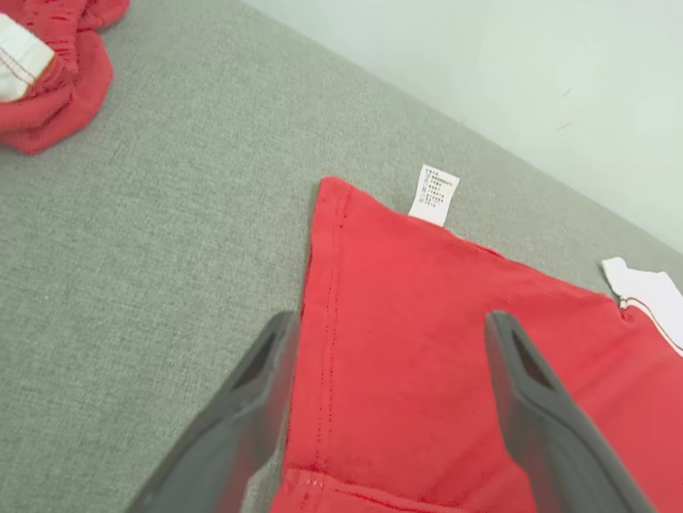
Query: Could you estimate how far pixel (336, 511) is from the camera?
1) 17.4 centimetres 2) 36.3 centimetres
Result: 1)
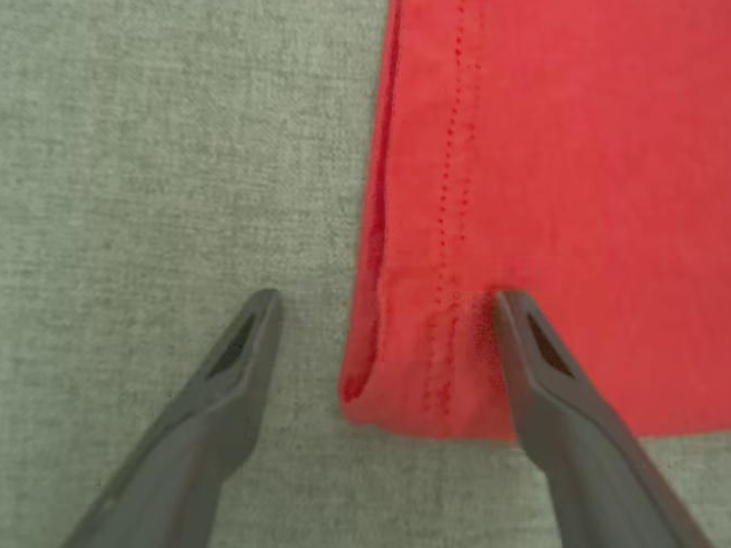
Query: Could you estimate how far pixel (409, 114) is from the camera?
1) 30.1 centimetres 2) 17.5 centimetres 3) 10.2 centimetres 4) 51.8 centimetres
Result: 3)
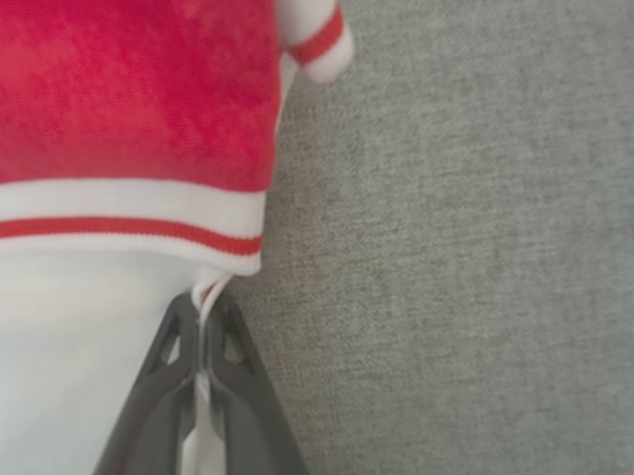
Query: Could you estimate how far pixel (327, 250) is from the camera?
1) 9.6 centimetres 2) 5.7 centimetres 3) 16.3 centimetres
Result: 1)
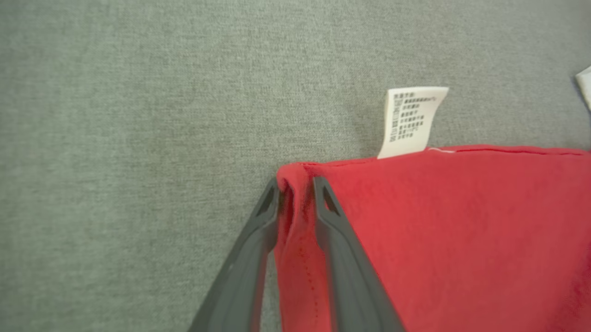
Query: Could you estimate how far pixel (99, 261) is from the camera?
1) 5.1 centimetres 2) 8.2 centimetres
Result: 2)
